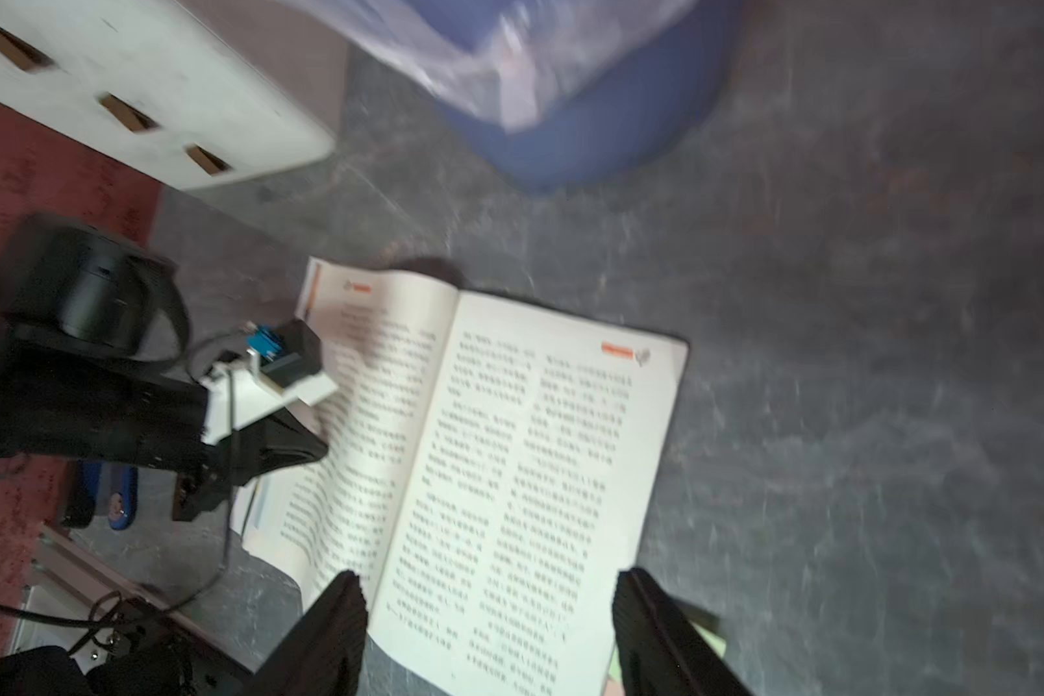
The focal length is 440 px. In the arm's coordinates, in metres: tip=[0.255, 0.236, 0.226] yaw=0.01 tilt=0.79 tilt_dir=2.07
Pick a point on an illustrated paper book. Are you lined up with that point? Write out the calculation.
Illustrated paper book: at (495, 421)
Going straight down, the gripper lands at: (627, 500)
Gap right in the image ≈ -0.092 m
Gap up in the image ≈ 0.049 m
Image right, in the arm's axes = (cos(yaw), sin(yaw)) = (cos(0.01), sin(0.01)) = (1.000, 0.010)
Image up, in the arm's axes = (-sin(yaw), cos(yaw)) = (-0.010, 1.000)
Move = gap right × image right + gap up × image up = -0.092 × (1.000, 0.010) + 0.049 × (-0.010, 1.000) = (-0.092, 0.048) m
Target = tip + move = (0.255, 0.236) + (-0.092, 0.048) = (0.163, 0.284) m
Length of the move = √((-0.092)² + 0.048²) = 0.104 m
Lined up (within 0.02 m)? 0.104 ≥ 0.02, so no
